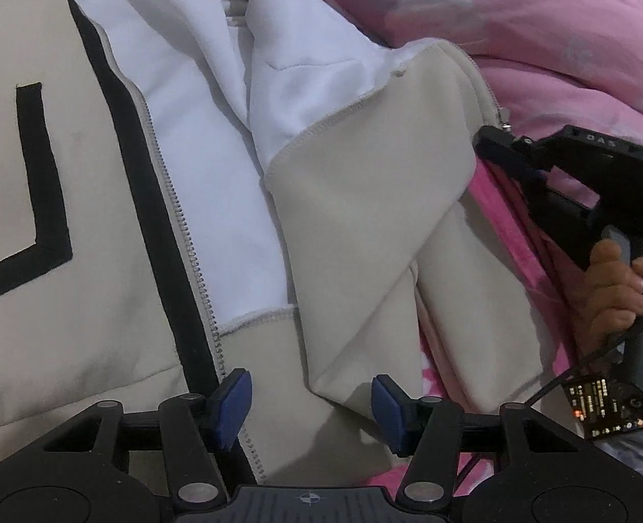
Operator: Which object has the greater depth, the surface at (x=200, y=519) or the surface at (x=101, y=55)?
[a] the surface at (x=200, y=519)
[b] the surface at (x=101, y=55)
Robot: b
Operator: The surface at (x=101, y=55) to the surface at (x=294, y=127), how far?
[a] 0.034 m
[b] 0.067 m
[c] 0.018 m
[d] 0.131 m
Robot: d
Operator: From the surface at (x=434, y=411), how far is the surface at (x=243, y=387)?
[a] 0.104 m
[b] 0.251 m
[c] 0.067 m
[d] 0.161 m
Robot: c
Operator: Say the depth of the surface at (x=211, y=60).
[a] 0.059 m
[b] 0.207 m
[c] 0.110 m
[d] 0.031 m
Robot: b
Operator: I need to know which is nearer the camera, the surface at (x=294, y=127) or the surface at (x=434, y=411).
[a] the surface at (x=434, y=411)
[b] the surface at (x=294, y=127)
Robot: a
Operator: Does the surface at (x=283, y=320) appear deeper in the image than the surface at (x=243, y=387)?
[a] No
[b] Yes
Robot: b
